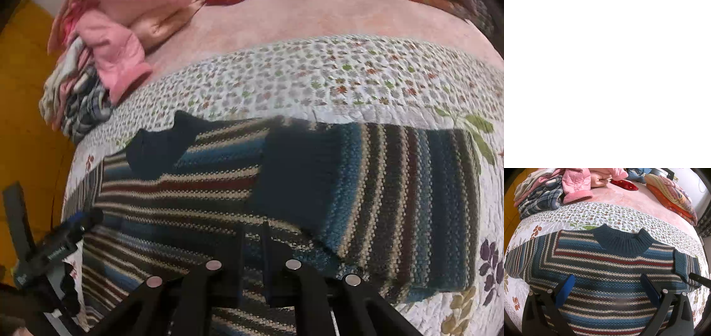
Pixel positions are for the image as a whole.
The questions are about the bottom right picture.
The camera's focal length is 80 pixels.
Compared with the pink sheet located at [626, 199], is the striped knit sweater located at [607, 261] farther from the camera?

No

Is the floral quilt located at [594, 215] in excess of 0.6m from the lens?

No

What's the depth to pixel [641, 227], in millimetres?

Around 273mm

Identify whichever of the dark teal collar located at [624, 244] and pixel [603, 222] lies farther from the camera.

Pixel [603, 222]

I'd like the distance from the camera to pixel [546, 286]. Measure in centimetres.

Around 14.6cm

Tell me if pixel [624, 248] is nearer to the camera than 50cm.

Yes

